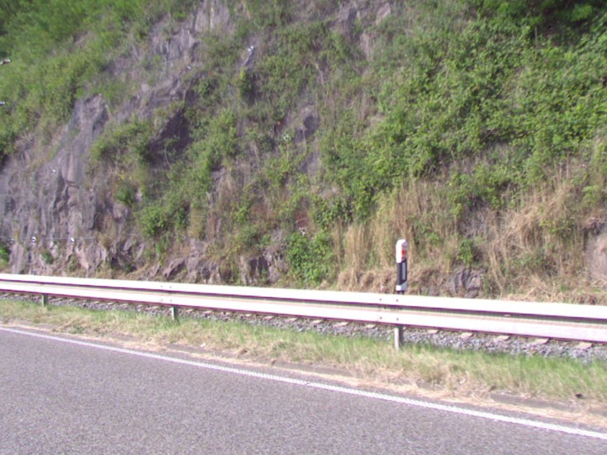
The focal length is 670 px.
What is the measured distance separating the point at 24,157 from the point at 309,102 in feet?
56.2

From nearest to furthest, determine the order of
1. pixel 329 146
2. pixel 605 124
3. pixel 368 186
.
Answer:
pixel 605 124, pixel 368 186, pixel 329 146

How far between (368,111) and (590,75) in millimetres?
6138

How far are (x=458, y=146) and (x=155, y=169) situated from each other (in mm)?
11731

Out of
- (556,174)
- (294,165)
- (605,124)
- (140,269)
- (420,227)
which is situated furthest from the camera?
(140,269)

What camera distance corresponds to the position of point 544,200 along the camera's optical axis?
14.7 m

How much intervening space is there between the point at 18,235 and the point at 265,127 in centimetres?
1449

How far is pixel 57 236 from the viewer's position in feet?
92.5

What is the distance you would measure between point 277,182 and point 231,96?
4117 mm

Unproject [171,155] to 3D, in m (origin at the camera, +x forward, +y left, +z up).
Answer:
(23.63, 4.62, 2.45)

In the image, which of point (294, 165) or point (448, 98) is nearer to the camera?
point (448, 98)

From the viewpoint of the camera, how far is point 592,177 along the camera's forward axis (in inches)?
565

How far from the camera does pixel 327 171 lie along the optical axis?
18598 millimetres

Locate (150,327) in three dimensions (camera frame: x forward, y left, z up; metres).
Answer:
(9.62, 2.18, -1.38)

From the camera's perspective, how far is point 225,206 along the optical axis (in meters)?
21.3

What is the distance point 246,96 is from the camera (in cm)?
2190

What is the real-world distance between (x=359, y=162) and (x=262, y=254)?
4650 millimetres

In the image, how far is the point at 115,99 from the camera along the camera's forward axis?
26572 millimetres

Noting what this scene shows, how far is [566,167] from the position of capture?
1500 cm

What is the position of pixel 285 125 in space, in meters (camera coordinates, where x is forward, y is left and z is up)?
(21.44, 0.58, 3.16)

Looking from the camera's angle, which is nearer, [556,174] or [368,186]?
[556,174]

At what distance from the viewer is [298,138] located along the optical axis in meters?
20.7
